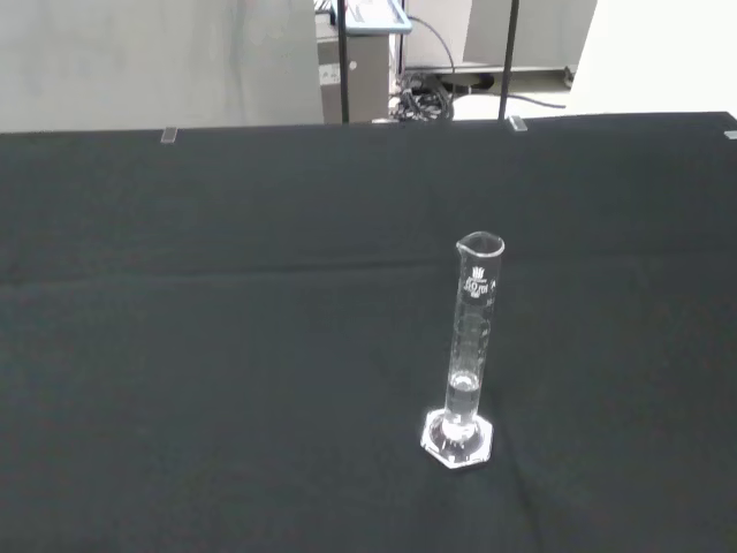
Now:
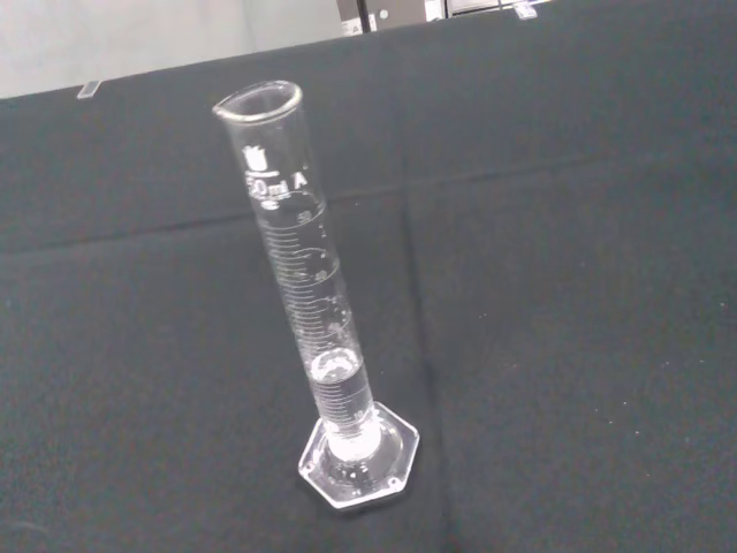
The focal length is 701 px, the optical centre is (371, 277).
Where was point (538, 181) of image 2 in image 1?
[543, 265]
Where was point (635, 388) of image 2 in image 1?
[617, 410]
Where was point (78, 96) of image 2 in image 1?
[161, 140]
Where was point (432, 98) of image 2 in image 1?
[457, 188]
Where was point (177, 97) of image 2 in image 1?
[251, 156]
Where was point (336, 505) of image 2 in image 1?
[449, 466]
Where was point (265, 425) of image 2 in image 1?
[389, 416]
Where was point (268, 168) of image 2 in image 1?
[482, 278]
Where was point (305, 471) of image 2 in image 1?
[426, 445]
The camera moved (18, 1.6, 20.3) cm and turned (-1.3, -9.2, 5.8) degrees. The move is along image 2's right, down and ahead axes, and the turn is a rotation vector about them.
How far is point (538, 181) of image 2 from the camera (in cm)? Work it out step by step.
Match in image 1: (543, 265)
Lens distortion: small
Corrected for the turn = (543, 265) rotated by (1.3, 9.2, -5.8) degrees = (665, 224)
Disparity in x = 665 - 538 = 127 px
Pixels from centre = 665 - 371 = 294 px
Depth = (focal length * move right - pixels from centre * move ahead) / disparity = (701 * 18 - 294 * 20.3) / 127 = (12618 - 5968.2) / 127 = 6649.8 / 127 = 52.4 cm
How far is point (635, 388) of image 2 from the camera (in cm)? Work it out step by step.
Match in image 1: (617, 410)
Lens distortion: small
Corrected for the turn = (617, 410) rotated by (1.3, 9.2, -5.8) degrees = (763, 370)
Disparity in x = 763 - 635 = 128 px
Pixels from centre = 763 - 371 = 392 px
Depth = (focal length * move right - pixels from centre * move ahead) / disparity = (701 * 18 - 392 * 20.3) / 128 = (12618 - 7957.6) / 128 = 4660.4 / 128 = 36.4 cm
